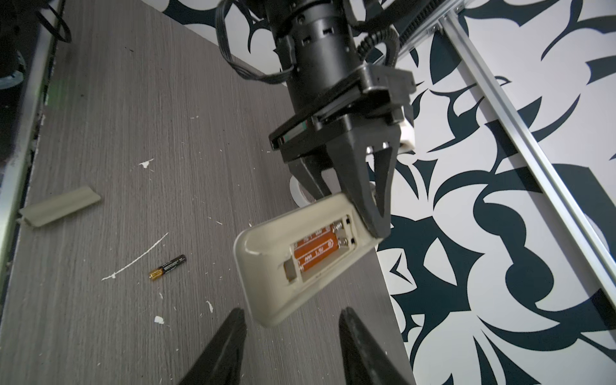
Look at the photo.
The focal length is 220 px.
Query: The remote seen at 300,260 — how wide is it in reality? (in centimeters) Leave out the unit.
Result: 5.2
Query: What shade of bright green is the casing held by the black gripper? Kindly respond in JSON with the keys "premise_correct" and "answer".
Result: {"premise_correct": false, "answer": "The casing held by the black gripper is not bright green; it is cream or beige."}
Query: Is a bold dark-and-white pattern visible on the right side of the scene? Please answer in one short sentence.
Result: Yes, a bold dark-and-white pattern is visible on the right side.
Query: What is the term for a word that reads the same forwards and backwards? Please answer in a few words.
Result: A palindrome
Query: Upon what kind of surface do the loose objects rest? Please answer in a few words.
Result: A grey wood-grain surface
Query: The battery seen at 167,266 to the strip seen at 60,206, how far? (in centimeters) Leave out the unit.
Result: 12.5
